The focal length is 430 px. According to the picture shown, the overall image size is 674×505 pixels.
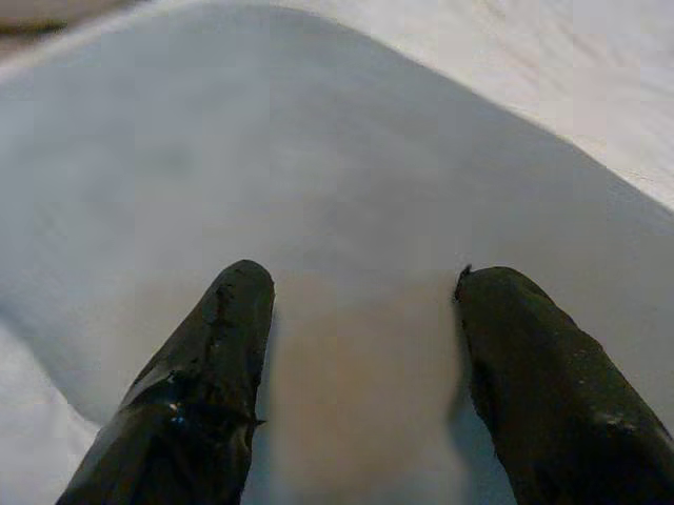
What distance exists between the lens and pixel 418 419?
0.092 metres

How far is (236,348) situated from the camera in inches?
2.74

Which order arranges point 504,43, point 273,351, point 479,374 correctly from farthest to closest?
point 504,43 > point 273,351 > point 479,374

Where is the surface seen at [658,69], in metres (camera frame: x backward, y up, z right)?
(-0.490, 0.205, 0.369)

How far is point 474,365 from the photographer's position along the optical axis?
8.6 cm

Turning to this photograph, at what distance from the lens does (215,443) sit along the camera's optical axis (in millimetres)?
63

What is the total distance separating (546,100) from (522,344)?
43.2 cm

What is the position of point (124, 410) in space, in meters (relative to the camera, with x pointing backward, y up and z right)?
(-0.062, -0.024, -0.031)

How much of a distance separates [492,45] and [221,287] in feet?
1.715

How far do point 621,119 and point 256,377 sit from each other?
477 millimetres

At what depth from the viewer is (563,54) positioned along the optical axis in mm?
500

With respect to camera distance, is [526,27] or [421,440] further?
[526,27]

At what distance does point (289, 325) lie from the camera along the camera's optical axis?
108mm

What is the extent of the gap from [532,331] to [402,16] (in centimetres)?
54.3

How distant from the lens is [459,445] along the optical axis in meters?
0.086

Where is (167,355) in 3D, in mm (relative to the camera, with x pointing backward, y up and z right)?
(-67, -17, -26)

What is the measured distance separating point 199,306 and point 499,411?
0.193 feet

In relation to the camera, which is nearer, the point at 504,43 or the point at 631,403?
the point at 631,403

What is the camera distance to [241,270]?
0.308ft

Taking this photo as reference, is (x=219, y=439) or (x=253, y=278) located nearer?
(x=219, y=439)

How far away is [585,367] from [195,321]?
0.062 metres

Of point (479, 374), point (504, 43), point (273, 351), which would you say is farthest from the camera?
point (504, 43)

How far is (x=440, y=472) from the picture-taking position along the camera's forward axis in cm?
8.3
